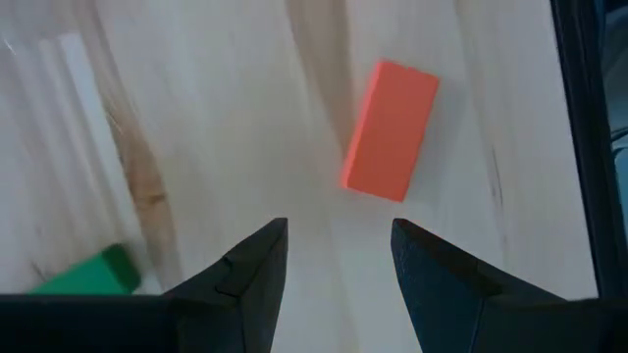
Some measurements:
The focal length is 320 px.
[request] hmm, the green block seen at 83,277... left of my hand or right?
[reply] Left.
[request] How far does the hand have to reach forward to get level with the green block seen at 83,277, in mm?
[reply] About 18 millimeters.
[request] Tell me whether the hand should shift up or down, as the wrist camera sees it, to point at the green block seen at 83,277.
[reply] Down.
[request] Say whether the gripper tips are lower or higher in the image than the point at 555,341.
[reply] Higher.
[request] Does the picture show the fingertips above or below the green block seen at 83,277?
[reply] Above.
